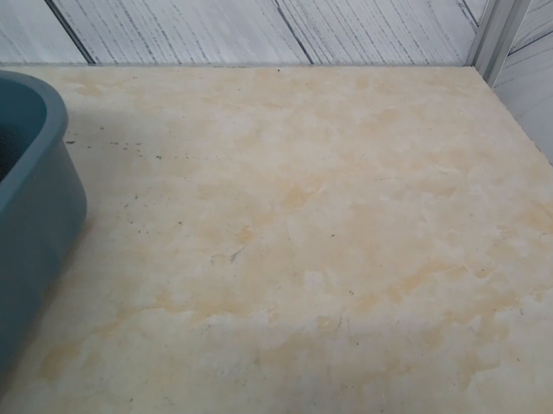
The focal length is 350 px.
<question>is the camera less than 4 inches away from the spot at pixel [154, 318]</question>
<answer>no</answer>
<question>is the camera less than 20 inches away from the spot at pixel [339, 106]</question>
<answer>yes</answer>
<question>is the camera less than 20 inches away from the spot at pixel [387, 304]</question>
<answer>yes</answer>
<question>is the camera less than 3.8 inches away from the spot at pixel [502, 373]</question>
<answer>no</answer>
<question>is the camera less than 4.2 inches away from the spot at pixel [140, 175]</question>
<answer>no</answer>
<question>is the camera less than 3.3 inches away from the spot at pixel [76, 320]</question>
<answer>no</answer>
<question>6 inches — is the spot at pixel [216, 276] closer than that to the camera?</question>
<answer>no</answer>
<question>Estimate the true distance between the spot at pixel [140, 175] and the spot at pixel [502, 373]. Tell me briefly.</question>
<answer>Estimated: 10 inches.</answer>
